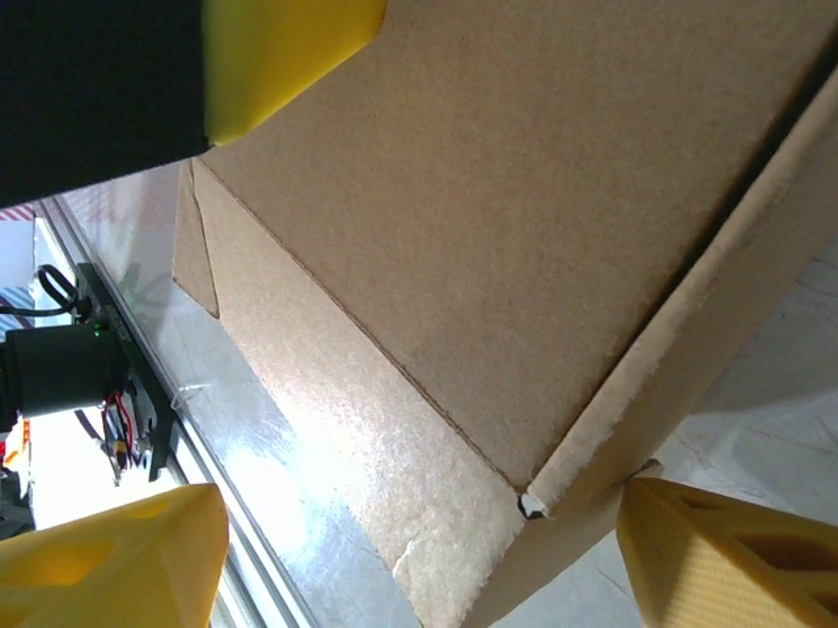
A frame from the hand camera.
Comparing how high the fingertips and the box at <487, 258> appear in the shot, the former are lower.
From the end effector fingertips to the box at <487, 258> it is 4.8 cm.
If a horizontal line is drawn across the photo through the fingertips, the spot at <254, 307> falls above it.
